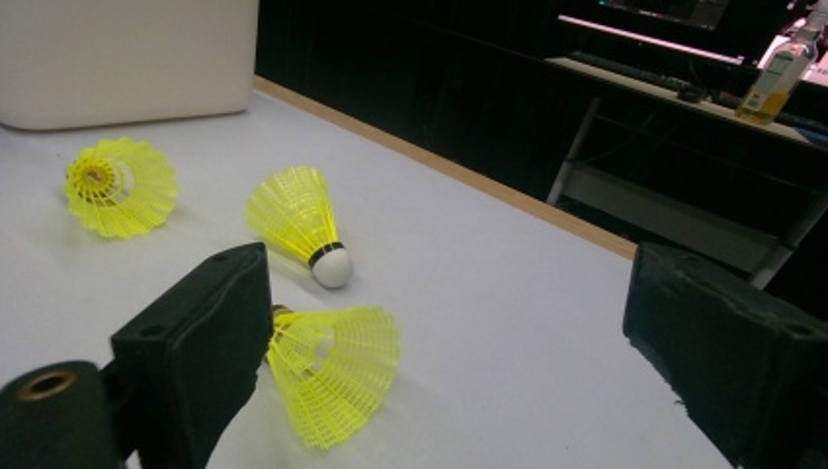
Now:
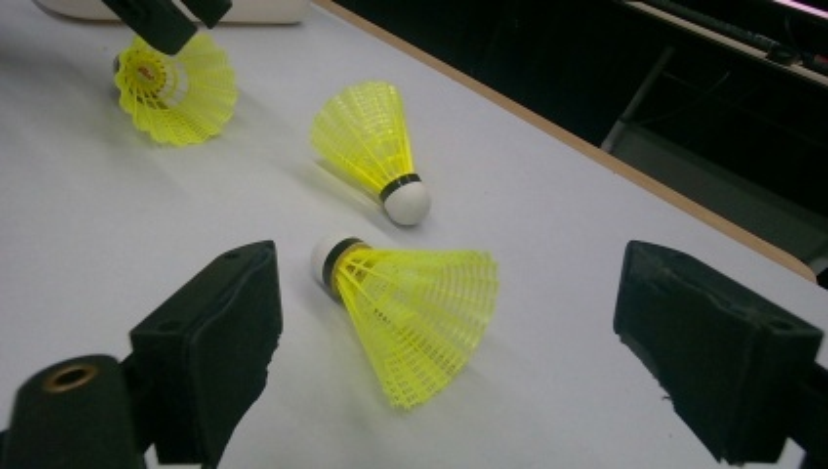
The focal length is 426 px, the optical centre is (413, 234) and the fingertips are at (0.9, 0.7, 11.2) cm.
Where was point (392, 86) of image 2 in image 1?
[313, 168]
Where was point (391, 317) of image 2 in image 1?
[313, 370]
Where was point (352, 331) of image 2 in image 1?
[276, 386]
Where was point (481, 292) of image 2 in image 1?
[386, 340]
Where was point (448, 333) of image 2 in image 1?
[364, 379]
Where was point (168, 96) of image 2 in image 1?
[116, 194]
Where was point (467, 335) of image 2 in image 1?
[381, 379]
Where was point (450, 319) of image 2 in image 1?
[364, 366]
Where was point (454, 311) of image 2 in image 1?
[367, 359]
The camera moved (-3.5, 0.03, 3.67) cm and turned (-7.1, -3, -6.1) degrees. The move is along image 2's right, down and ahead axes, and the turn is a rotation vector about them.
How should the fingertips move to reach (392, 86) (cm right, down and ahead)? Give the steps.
In image 1: (313, 168)
Lens distortion: small
With the camera's turn undone = (313, 168) rotated by (7.1, 3, 6.1) degrees = (344, 104)
Parallax in x = 344 - 392 = -48 px
Pixels from centre = 344 - 413 = -69 px
Depth = (focal length * move right - pixels from centre * move ahead) / parallax = (426 * (-3.5) - (-69) * 3.67) / (-48) = (-1491 - (-253.23)) / (-48) = -1237.77 / (-48) = 25.8 cm
Right of the camera = (x - centre x) * depth / focal length = (392 - 413) * 25.8 / 426 = -1.3 cm
Down from the camera = (y - centre y) * depth / focal length = (86 - 234) * 25.8 / 426 = -9.0 cm
From the fingertips = (right, down, depth) - fingertips = (-1.3, -9.0, 25.8) - (0.9, 0.7, 11.2) = (-2.2, -9.7, 14.6) cm
Between the fingers? no
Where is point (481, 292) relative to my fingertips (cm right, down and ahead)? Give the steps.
In image 1: (386, 340)
Lens distortion: small
With the camera's turn undone = (386, 340) rotated by (7.1, 3, 6.1) degrees = (401, 283)
Parallax in x = 401 - 481 = -80 px
Pixels from centre = 401 - 413 = -12 px
Depth = (focal length * move right - pixels from centre * move ahead) / parallax = (426 * (-3.5) - (-12) * 3.67) / (-80) = (-1491 - (-44.04)) / (-80) = -1446.96 / (-80) = 18.1 cm
Right of the camera = (x - centre x) * depth / focal length = (481 - 413) * 18.1 / 426 = 2.9 cm
Down from the camera = (y - centre y) * depth / focal length = (292 - 234) * 18.1 / 426 = 2.5 cm
From the fingertips = (right, down, depth) - fingertips = (2.9, 2.5, 18.1) - (0.9, 0.7, 11.2) = (2.0, 1.8, 6.9) cm
Between the fingers? no
